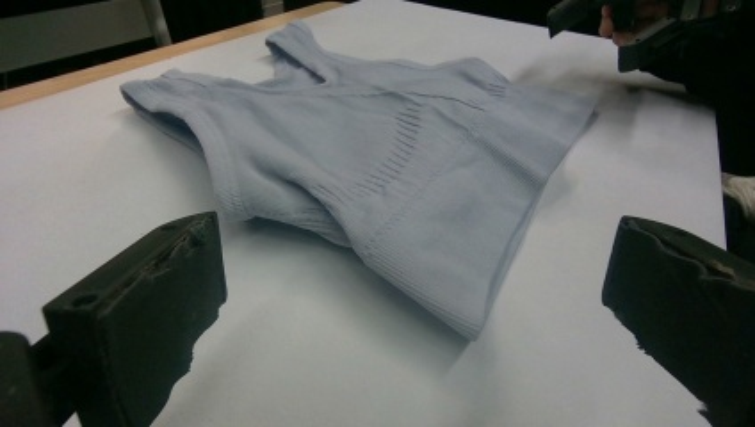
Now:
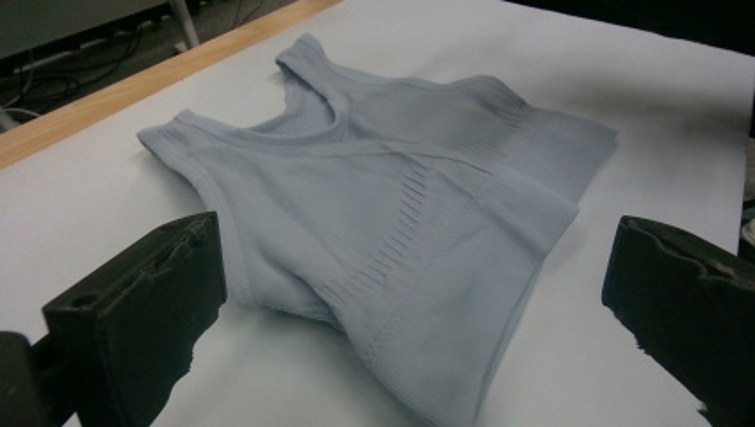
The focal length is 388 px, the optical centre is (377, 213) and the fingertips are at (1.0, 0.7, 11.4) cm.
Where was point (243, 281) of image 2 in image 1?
[231, 187]
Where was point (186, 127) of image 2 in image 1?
[173, 80]
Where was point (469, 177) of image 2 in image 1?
[463, 112]
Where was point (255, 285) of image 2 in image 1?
[245, 190]
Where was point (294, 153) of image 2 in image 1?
[287, 93]
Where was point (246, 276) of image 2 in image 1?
[236, 182]
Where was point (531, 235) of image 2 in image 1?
[527, 165]
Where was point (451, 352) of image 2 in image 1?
[455, 255]
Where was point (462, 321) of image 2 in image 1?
[464, 231]
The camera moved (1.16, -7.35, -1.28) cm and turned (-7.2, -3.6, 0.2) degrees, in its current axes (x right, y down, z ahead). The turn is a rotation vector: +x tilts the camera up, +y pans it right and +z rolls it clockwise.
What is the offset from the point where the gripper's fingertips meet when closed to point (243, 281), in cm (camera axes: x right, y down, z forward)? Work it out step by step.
Match in image 1: (231, 187)
Lens distortion: small
Without the rotation = (231, 187) rotated by (7.2, 3.6, -0.2) degrees = (256, 139)
Shift in y = 139 − 281 = -142 px
Pixels from centre = 139 − 213 = -74 px
Depth = (focal length × move down − pixels from centre × move ahead) ÷ shift = (388 × (-7.35) − (-74) × (-1.28)) ÷ (-142) = (-2851.8 − 94.72) ÷ (-142) = -2946.52 ÷ (-142) = 20.8 cm
Right of the camera = (x − centre x) × depth ÷ focal length = (243 − 377) × 20.8 ÷ 388 = -7.2 cm
Down from the camera = (y − centre y) × depth ÷ focal length = (281 − 213) × 20.8 ÷ 388 = 3.6 cm
Offset = (right, down, depth) − fingertips = (-7.2, 3.6, 20.8) − (1.0, 0.7, 11.4) = (-8.2, 2.9, 9.4) cm
Between the fingers? no
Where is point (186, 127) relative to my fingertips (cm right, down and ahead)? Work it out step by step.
Match in image 1: (173, 80)
Lens distortion: small
Without the rotation = (173, 80) rotated by (7.2, 3.6, -0.2) degrees = (193, 29)
Shift in y = 29 − 127 = -98 px
Pixels from centre = 29 − 213 = -184 px
Depth = (focal length × move down − pixels from centre × move ahead) ÷ shift = (388 × (-7.35) − (-184) × (-1.28)) ÷ (-98) = (-2851.8 − 235.52) ÷ (-98) = -3087.32 ÷ (-98) = 31.5 cm
Right of the camera ≈ -15.7 cm
Down from the camera ≈ -7.1 cm
Offset = (right, down, depth) − fingertips = (-15.7, -7.1, 31.5) − (1.0, 0.7, 11.4) = (-16.7, -7.8, 20.1) cm
Between the fingers? no
